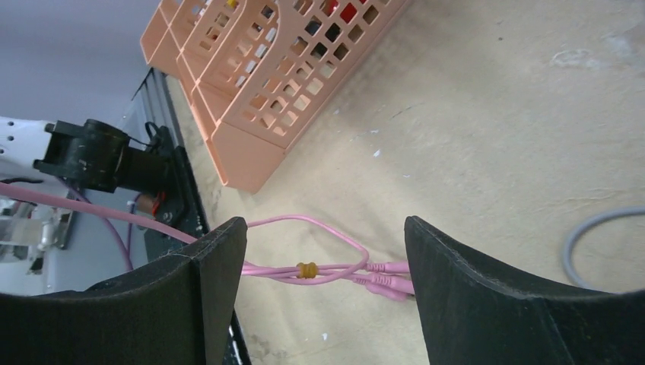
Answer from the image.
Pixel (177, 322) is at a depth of 8.1 centimetres.
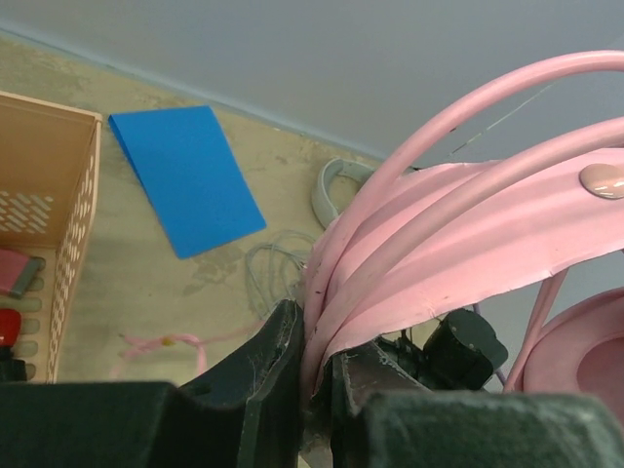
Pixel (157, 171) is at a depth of 61.6 centimetres.
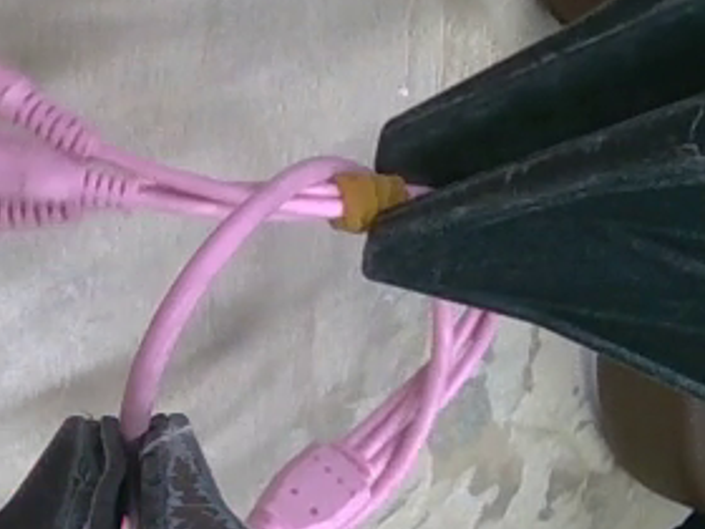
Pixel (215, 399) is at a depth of 23.5 centimetres.
